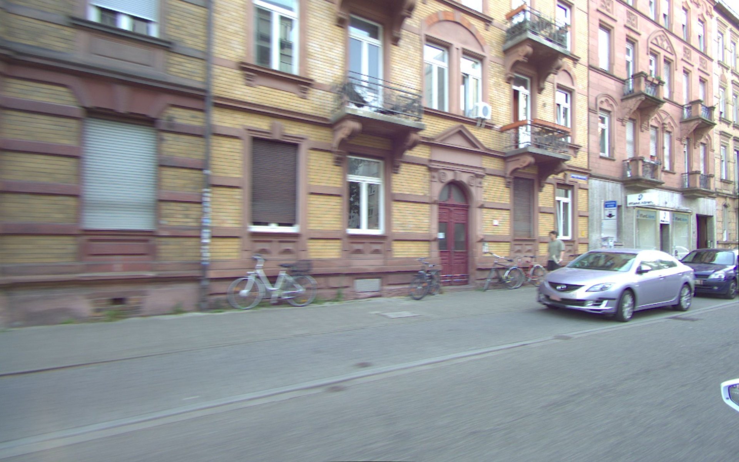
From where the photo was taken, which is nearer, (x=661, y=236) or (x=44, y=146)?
(x=44, y=146)

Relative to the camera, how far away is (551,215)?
14425 millimetres

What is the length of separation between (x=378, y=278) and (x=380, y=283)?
0.14 metres

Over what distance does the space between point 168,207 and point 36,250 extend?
219 cm

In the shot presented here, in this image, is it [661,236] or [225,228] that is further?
[661,236]

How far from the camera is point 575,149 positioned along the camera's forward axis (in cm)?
1539

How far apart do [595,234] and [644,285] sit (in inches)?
332

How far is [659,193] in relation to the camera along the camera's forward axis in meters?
19.1

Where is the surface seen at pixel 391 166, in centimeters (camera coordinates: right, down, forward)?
(53, -180, 1061)

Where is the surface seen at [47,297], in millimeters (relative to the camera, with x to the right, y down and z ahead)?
(-5722, 1084, 6668)

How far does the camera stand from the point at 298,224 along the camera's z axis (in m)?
9.19

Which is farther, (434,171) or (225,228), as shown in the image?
(434,171)

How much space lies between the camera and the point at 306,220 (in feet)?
30.5

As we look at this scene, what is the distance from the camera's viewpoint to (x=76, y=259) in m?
6.97

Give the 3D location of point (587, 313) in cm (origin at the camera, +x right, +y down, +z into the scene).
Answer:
(468, 167, 825)

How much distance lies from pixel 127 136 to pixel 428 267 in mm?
7801

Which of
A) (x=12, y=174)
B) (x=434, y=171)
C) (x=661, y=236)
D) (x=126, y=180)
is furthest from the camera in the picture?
(x=661, y=236)

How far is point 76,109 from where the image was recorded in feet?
23.0

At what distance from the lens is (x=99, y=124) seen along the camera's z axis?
739 centimetres

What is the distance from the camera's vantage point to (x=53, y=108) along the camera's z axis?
22.2 ft

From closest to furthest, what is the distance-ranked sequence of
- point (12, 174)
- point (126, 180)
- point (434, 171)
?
point (12, 174)
point (126, 180)
point (434, 171)

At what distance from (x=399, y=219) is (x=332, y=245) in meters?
2.20

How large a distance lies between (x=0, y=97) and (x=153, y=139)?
2.29 meters
